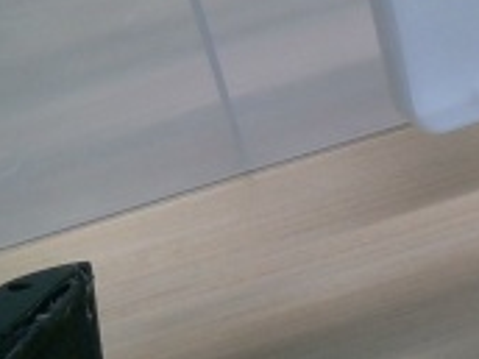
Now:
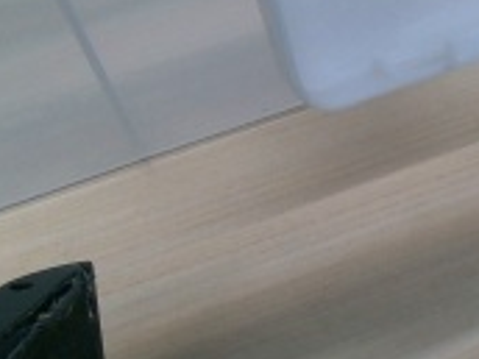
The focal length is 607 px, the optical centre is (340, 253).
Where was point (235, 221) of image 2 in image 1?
[328, 229]
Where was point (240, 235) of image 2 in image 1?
[333, 242]
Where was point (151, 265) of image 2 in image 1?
[253, 266]
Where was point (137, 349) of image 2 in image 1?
[240, 339]
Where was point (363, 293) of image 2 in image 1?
[443, 299]
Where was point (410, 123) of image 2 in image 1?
out of view
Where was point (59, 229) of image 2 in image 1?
[173, 230]
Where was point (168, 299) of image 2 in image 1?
[267, 296]
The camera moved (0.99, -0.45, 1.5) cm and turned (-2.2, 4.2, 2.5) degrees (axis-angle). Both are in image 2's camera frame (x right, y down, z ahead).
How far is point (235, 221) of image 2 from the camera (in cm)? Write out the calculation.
Same point in image 1: (328, 229)
Lens distortion: small
With the camera's turn undone = (328, 229) rotated by (2.2, -4.2, -2.5) degrees = (282, 207)
Parallax in x = 282 - 235 = 47 px
Pixels from centre = 282 - 340 = -58 px
Depth = (focal length * move right - pixels from centre * move ahead) / parallax = (607 * 0.99 - (-58) * 1.5) / 47 = (600.93 - (-87)) / 47 = 687.93 / 47 = 14.6 cm
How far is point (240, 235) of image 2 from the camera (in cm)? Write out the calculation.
Same point in image 1: (333, 242)
Lens distortion: small
With the camera's turn undone = (333, 242) rotated by (2.2, -4.2, -2.5) degrees = (287, 220)
Parallax in x = 287 - 240 = 47 px
Pixels from centre = 287 - 340 = -53 px
Depth = (focal length * move right - pixels from centre * move ahead) / parallax = (607 * 0.99 - (-53) * 1.5) / 47 = (600.93 - (-79.5)) / 47 = 680.43 / 47 = 14.5 cm
